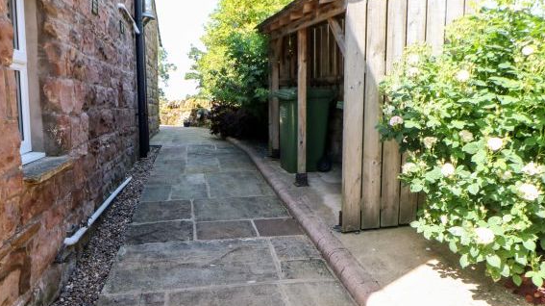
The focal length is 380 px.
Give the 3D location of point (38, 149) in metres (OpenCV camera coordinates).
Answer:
(-1.59, -0.02, 2.50)

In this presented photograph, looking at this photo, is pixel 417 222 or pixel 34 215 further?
pixel 417 222

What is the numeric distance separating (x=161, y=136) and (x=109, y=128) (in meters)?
6.72

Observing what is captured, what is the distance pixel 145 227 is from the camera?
3.59 m

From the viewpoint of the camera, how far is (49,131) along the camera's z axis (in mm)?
2491

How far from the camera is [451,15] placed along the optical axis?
3.12 meters

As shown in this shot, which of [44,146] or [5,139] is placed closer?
[5,139]

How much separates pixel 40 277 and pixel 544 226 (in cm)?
281

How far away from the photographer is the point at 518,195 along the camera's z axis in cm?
206

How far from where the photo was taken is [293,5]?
4.02 m

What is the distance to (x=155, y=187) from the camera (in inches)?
199

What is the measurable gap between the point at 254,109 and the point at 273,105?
1.45 metres

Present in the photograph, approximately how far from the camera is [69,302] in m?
2.33

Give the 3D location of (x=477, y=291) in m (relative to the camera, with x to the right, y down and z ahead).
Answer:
(1.22, 0.82, 2.36)

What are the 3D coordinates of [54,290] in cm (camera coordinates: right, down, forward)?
(-136, 85, 233)

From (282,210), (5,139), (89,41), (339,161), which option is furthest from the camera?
(339,161)

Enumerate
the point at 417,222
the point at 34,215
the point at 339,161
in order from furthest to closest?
the point at 339,161 → the point at 417,222 → the point at 34,215

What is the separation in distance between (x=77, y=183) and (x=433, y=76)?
2730mm

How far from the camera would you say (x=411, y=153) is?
2696 millimetres

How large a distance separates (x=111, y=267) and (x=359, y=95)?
2.35 m

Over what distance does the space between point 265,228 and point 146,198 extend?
171cm

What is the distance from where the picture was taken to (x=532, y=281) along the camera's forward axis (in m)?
2.12
